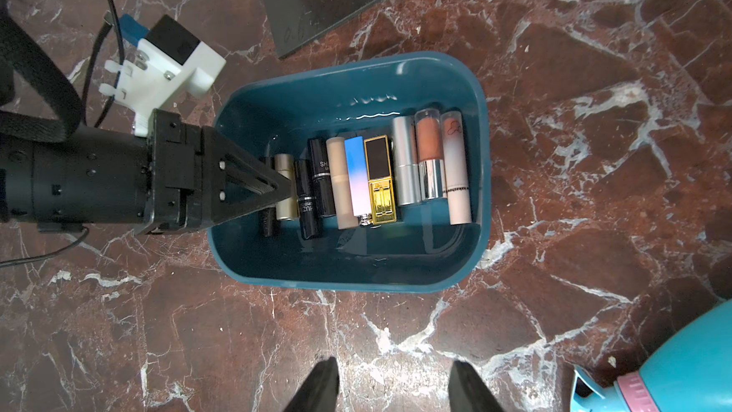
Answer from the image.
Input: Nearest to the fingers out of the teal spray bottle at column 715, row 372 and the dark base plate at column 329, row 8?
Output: the teal spray bottle
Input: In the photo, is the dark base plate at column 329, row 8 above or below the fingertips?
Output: above
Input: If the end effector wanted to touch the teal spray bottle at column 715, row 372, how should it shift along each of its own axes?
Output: 193 mm right / 68 mm down / 50 mm forward
